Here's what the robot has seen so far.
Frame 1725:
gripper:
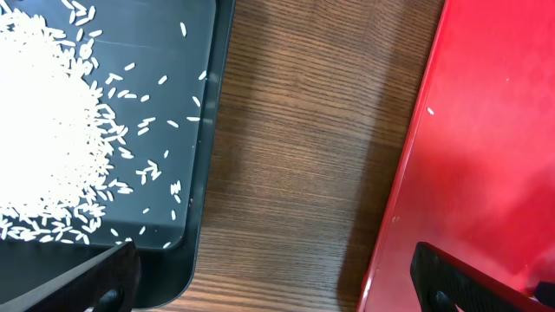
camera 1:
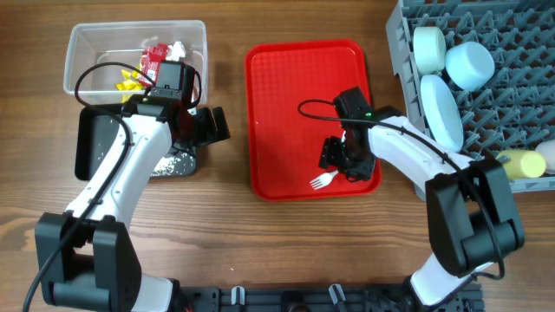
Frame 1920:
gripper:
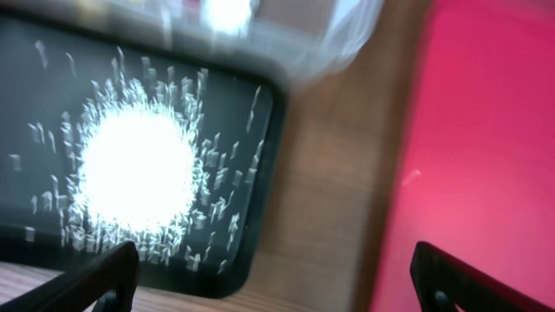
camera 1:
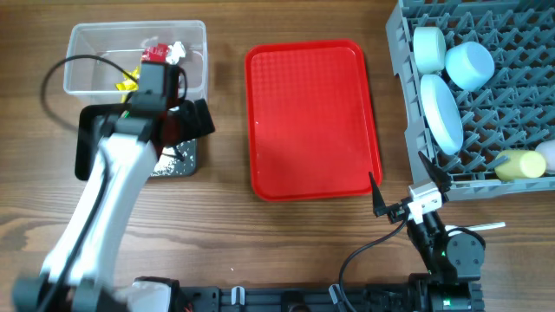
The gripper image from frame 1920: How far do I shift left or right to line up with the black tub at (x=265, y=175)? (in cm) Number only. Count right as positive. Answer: -1.1
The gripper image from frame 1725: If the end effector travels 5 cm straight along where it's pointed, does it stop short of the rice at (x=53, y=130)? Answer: Yes.
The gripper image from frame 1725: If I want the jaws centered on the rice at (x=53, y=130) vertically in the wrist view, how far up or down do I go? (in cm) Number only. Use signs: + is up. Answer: +1.8
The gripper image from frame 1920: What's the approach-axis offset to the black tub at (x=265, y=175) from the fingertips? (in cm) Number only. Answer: 14.8
